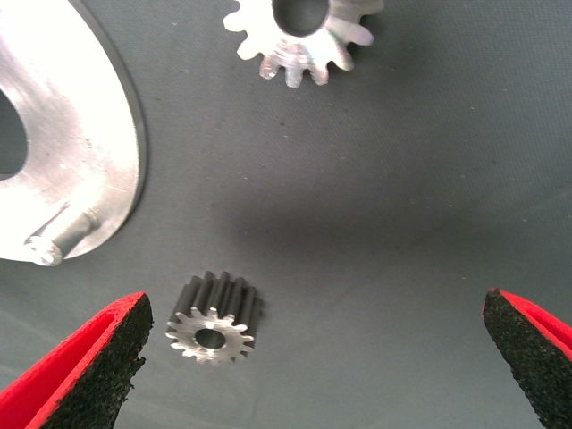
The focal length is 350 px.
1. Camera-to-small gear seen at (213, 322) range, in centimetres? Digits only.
15.5
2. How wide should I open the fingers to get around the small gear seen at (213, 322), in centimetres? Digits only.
3.9
